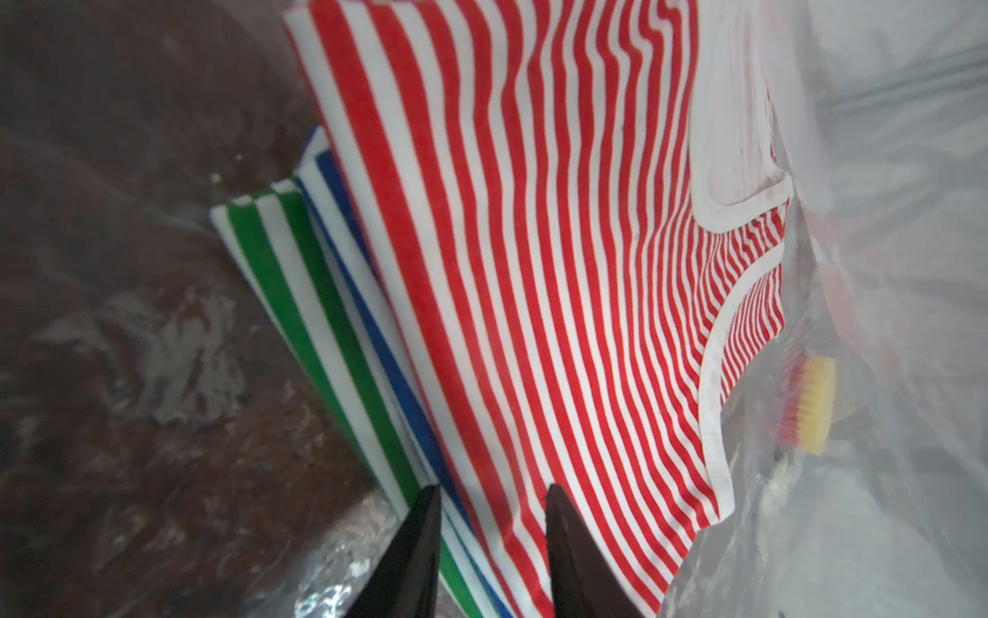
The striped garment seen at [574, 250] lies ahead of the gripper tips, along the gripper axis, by 0.051 meters.
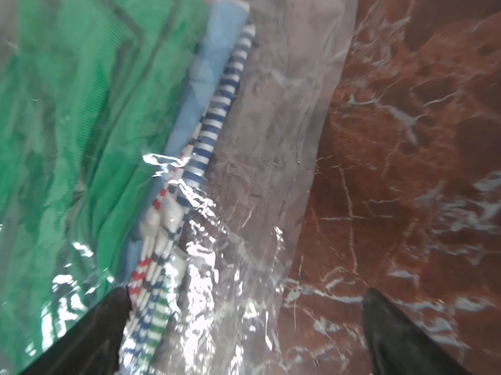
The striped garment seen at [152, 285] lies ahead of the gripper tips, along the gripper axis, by 0.056 meters.
